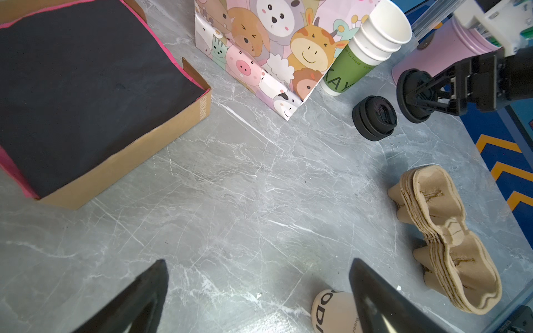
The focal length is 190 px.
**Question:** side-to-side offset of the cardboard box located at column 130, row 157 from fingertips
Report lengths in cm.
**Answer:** Just about 15.0 cm left.

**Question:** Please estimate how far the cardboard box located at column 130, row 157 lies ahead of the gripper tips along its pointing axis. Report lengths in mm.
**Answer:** Something like 133 mm.

